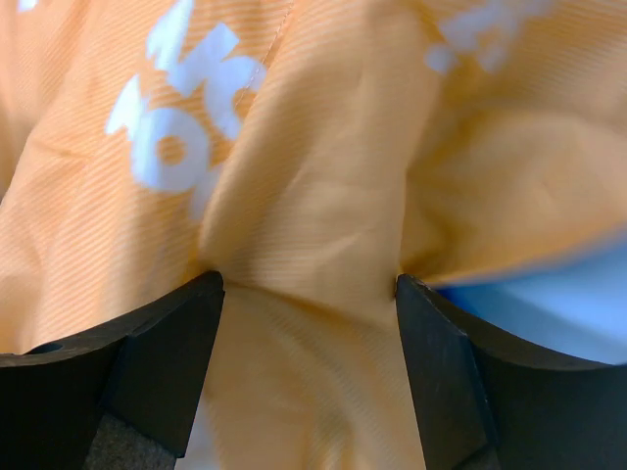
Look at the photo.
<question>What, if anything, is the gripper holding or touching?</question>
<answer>Orange, fabric-like material</answer>
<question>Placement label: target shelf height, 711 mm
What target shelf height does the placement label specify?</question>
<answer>The placement label specifies a target shelf height of 711 mm.</answer>
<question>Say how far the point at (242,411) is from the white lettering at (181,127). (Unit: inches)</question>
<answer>4.2 inches</answer>
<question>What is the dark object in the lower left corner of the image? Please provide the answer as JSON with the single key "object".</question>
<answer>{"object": "gripper finger"}</answer>
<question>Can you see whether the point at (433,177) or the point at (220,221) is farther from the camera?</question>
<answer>the point at (433,177)</answer>
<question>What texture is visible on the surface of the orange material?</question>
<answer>Fine parallel ribbing</answer>
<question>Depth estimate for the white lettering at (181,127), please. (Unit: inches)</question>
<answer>4.8 inches</answer>
